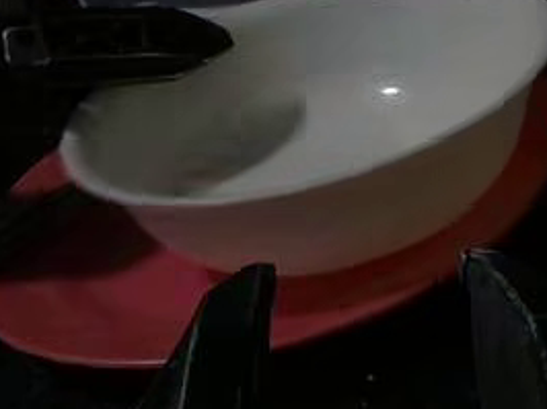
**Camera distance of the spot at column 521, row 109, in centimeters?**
21.9 cm

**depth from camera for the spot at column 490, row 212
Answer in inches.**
9.2 in

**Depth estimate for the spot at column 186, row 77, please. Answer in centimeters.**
31.4 cm

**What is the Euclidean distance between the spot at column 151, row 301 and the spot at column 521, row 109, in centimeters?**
12.6 cm

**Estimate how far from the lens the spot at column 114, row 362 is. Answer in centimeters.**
23.4 cm

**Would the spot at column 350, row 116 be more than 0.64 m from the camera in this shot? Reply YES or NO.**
NO

